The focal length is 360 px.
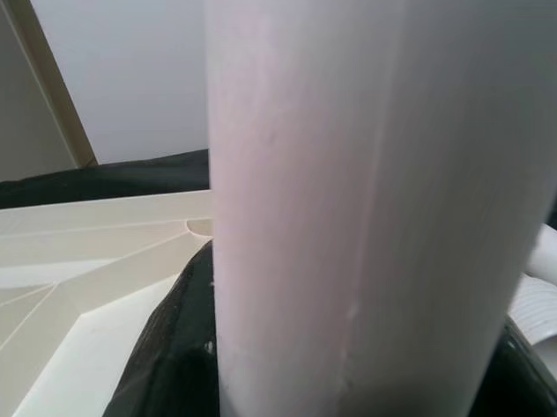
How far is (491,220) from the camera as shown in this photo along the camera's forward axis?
0.173ft

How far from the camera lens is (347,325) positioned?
57 mm

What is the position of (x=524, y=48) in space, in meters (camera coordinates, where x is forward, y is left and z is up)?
(0.044, -0.031, 0.020)

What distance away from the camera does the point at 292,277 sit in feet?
0.183

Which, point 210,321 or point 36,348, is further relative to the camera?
point 36,348

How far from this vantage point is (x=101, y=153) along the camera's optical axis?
1.701 feet

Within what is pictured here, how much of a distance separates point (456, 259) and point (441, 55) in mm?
30

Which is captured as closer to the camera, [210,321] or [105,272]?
[210,321]

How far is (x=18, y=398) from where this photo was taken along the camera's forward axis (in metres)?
0.186

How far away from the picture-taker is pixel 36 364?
201 mm

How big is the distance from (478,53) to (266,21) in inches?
1.06

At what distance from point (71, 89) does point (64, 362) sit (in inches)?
16.05

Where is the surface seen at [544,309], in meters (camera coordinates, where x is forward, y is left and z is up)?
(0.166, -0.126, -0.048)

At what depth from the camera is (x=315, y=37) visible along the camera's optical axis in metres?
0.044

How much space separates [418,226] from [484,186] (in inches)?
0.43

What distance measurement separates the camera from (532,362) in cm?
6.5

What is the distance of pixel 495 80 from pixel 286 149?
1.11 inches

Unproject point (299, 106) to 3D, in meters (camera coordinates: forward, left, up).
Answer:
(0.047, -0.003, 0.014)

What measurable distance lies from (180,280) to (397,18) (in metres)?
0.060

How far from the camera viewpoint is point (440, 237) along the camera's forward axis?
2.05 inches

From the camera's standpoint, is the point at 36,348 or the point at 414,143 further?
the point at 36,348
